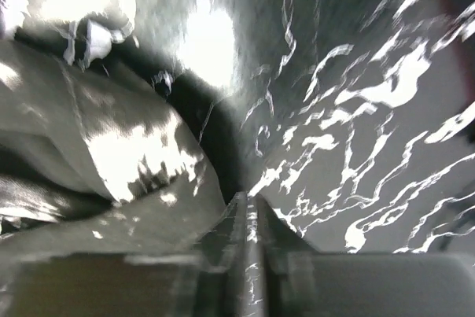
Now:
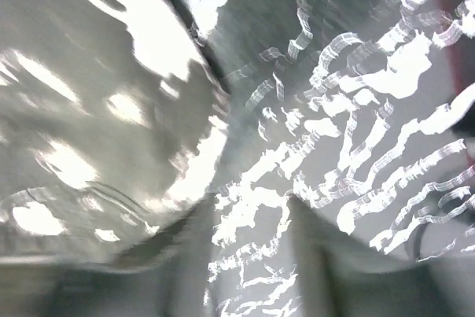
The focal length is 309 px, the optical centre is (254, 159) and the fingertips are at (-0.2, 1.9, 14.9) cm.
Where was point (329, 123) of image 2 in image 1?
[331, 139]
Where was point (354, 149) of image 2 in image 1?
[359, 165]
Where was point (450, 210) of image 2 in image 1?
[473, 226]
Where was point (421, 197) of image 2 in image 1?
[438, 213]
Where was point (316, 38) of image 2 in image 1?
[309, 53]
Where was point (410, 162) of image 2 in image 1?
[421, 176]
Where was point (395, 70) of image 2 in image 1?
[396, 81]
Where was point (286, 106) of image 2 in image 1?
[284, 124]
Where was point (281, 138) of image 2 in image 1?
[281, 157]
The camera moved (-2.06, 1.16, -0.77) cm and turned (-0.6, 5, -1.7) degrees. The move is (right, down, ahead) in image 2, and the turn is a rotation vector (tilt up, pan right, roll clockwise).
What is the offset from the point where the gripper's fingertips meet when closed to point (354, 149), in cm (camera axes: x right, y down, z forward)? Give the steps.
Same point in image 1: (359, 165)
Lens distortion: small
Without the rotation = (359, 165) rotated by (0.6, -5, 1.7) degrees = (330, 164)
Disparity in x = 330 - 354 = -24 px
Pixels from centre = 330 - 254 = 76 px
Depth = (focal length · move right - pixels from centre · move ahead) / disparity = (309 · (-2.06) - 76 · (-0.77)) / (-24) = (-636.54 - (-58.52)) / (-24) = -578.02 / (-24) = 24.1 cm
Right of the camera = (x - centre x) · depth / focal length = (354 - 254) · 24.1 / 309 = 7.8 cm
Down from the camera = (y - centre y) · depth / focal length = (149 - 159) · 24.1 / 309 = -0.8 cm
From the fingertips = (right, down, depth) - fingertips = (7.8, -0.8, 24.1) - (-0.2, 1.9, 14.9) = (8.0, -2.7, 9.2) cm
Would the fingertips close on that exact spot? no
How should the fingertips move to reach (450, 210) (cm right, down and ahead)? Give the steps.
Same point in image 1: (473, 226)
Lens distortion: small
Without the rotation = (473, 226) rotated by (0.6, -5, 1.7) degrees = (432, 225)
Disparity in x = 432 - 450 = -18 px
Pixels from centre = 432 - 254 = 178 px
Depth = (focal length · move right - pixels from centre · move ahead) / disparity = (309 · (-2.06) - 178 · (-0.77)) / (-18) = (-636.54 - (-137.06)) / (-18) = -499.48 / (-18) = 27.7 cm
Right of the camera ≈ 17.7 cm
Down from the camera ≈ 4.7 cm
From the fingertips = (right, down, depth) - fingertips = (17.7, 4.7, 27.7) - (-0.2, 1.9, 14.9) = (17.9, 2.8, 12.8) cm
Would the fingertips close on that exact spot? no
